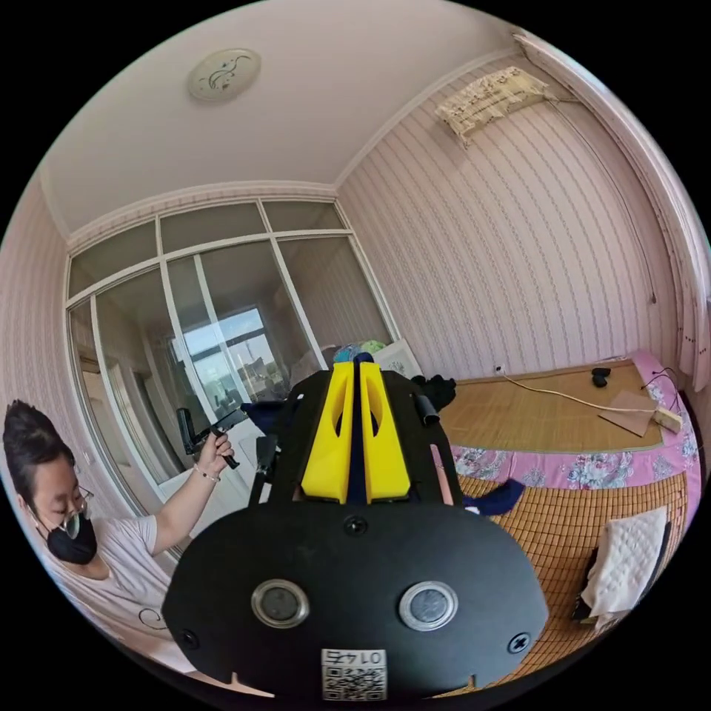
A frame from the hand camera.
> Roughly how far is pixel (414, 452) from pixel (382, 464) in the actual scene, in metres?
0.012m
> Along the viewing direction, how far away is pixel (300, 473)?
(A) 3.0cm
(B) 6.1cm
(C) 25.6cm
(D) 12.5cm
(B)
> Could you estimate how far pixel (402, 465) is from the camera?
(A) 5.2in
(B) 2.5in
(B)
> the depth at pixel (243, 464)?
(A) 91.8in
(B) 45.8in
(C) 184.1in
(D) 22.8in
(B)
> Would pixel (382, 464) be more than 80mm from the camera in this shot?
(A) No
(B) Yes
(A)
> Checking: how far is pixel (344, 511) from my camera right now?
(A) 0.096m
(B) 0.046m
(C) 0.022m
(B)
